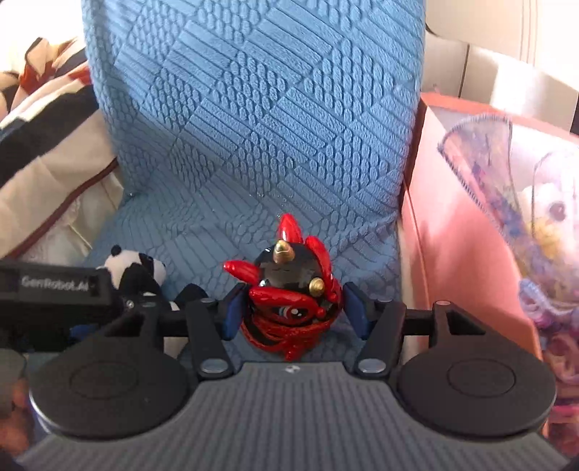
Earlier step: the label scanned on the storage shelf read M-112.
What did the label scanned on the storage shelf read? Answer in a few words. M-112
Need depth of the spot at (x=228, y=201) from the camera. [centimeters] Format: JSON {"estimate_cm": 31.8}
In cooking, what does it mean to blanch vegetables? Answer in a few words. Boil briefly, then cool in ice water
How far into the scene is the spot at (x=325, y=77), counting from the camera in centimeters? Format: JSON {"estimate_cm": 20.3}
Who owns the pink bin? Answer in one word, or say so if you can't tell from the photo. Unknown; the photo can't show who owns it.
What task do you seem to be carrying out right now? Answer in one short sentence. I seem to be gripping a small red toy to pick it up or put it down.
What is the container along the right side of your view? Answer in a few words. A pink bin
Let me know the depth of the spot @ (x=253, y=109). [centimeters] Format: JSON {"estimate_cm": 23.5}
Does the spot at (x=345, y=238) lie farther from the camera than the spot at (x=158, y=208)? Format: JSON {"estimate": false}
